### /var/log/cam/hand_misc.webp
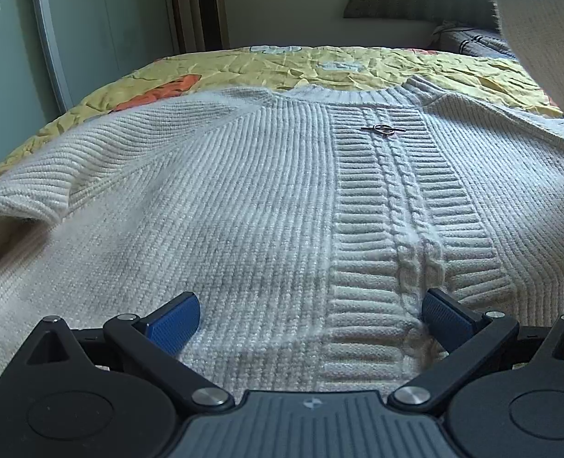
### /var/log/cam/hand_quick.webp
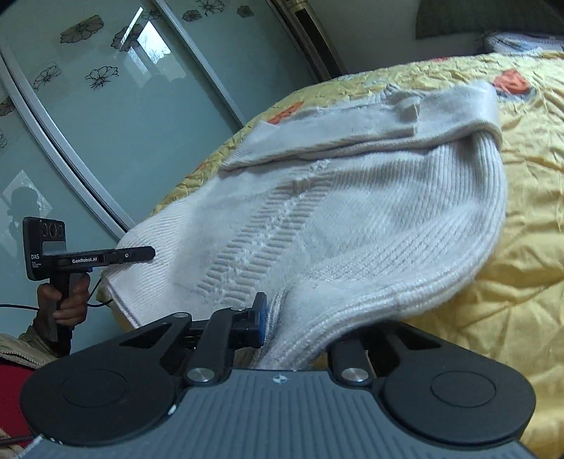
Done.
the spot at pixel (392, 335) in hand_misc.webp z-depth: 11.9 centimetres
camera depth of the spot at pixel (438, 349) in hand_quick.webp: 6.0 centimetres
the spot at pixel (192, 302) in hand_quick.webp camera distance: 25.8 centimetres
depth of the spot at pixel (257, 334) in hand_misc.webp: 13.1 centimetres
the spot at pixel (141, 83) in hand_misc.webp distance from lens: 50.8 centimetres
